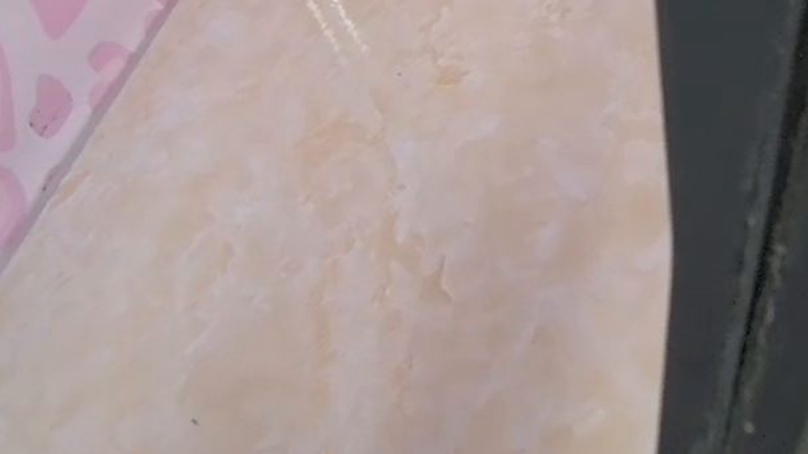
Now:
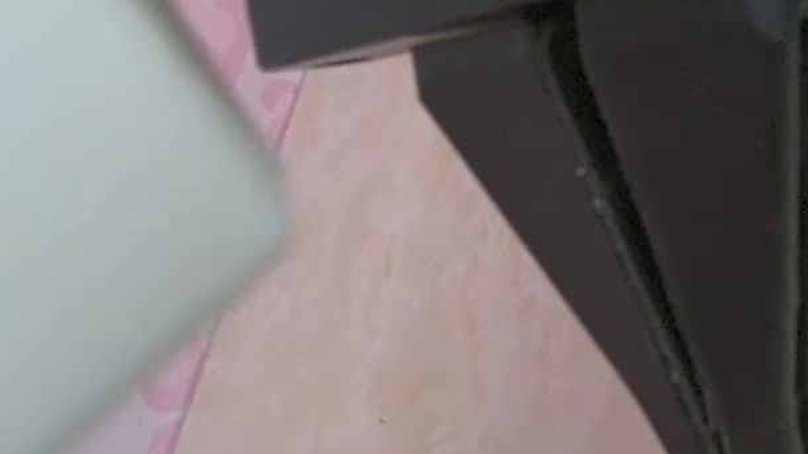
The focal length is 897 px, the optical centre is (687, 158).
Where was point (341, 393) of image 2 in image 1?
[145, 386]
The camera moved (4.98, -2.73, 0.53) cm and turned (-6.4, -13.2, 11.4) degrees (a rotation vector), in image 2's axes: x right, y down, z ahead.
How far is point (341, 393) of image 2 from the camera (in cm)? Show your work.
Match in image 1: (145, 386)
Lens distortion: small, but non-square pixels can throw off triangulation
Depth ≈ 47.1 cm
